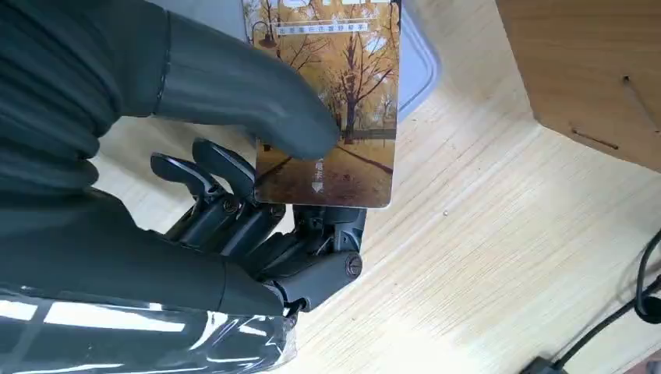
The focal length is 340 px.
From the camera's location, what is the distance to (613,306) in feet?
1.132

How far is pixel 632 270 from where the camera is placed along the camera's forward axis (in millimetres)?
320
